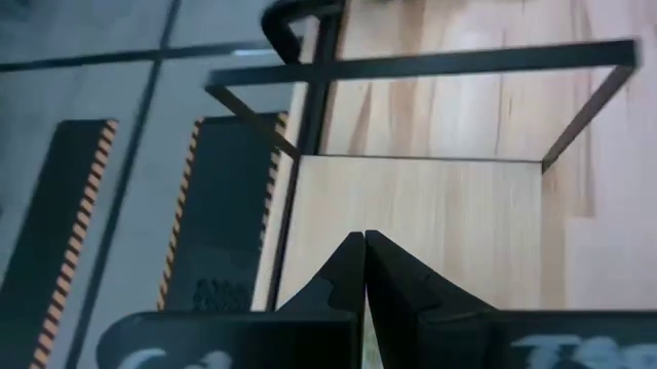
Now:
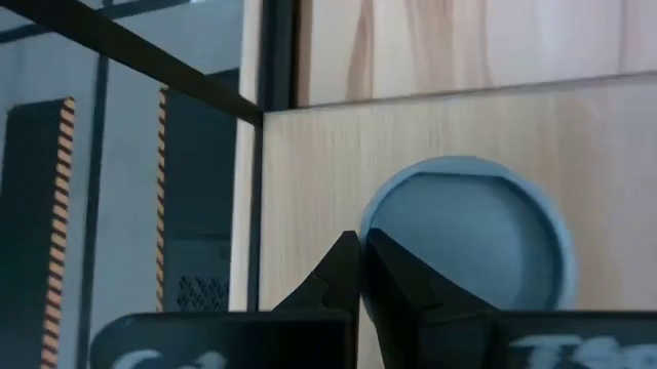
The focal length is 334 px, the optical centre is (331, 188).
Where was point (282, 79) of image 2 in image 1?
[312, 138]
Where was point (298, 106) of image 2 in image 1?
[319, 154]
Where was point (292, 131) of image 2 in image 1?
[316, 168]
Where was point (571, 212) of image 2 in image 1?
[448, 219]
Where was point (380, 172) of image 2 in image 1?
[360, 193]
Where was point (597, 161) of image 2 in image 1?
[462, 196]
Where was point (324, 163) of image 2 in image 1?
[331, 186]
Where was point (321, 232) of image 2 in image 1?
[326, 222]
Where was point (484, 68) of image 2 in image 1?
[427, 145]
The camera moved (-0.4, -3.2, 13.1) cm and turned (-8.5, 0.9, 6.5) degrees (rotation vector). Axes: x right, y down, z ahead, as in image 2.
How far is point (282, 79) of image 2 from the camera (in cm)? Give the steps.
Same point in image 1: (312, 138)
Lens distortion: small
Corrected for the turn = (312, 138) rotated by (8.5, -0.9, -6.5) degrees = (297, 89)
Disparity in x = 297 - 282 = 15 px
Pixels from centre = 297 - 331 = -34 px
Depth = (focal length * move right - pixels from centre * move ahead) / disparity = (334 * (-0.4) - (-34) * 13.1) / 15 = (-133.6 - (-445.4)) / 15 = 311.8 / 15 = 20.8 cm
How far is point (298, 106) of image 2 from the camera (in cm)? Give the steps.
Same point in image 1: (319, 154)
Lens distortion: small
Corrected for the turn = (319, 154) rotated by (8.5, -0.9, -6.5) degrees = (307, 105)
Disparity in x = 307 - 298 = 9 px, too small to triangulate
Estimated depth ~ 21.4 cm
